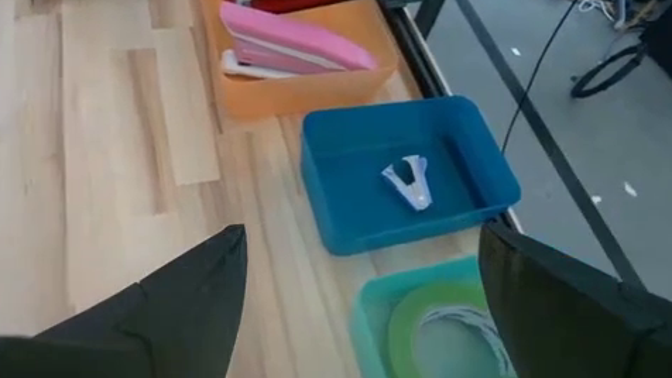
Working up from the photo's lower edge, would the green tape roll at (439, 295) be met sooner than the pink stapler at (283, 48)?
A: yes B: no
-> A
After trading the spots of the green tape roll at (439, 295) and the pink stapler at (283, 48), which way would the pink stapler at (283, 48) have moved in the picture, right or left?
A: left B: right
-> B
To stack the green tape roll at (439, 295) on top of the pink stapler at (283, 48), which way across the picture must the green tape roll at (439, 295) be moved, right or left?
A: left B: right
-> A
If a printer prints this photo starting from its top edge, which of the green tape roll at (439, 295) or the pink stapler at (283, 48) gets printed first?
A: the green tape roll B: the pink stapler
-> B
